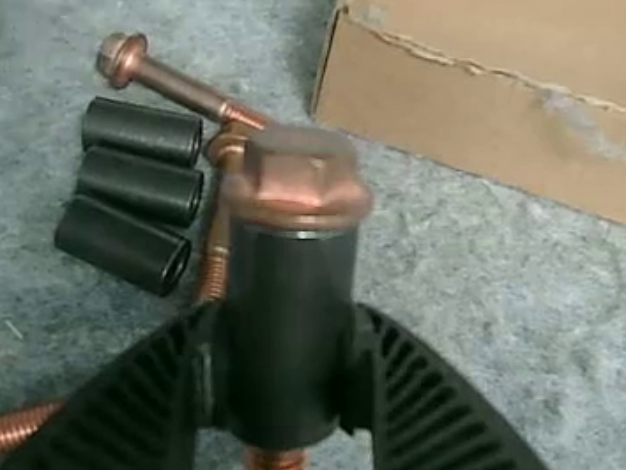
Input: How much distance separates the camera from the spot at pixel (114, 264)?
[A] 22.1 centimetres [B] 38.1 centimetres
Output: A
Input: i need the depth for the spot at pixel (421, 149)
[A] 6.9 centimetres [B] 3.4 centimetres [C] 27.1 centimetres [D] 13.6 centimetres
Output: C
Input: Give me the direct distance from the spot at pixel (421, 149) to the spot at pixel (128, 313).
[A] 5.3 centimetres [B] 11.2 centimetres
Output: B
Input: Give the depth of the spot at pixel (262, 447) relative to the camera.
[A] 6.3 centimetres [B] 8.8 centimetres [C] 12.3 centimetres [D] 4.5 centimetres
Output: C
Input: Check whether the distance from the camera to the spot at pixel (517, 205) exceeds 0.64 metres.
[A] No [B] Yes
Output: A
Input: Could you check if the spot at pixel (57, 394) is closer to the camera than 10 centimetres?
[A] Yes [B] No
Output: B
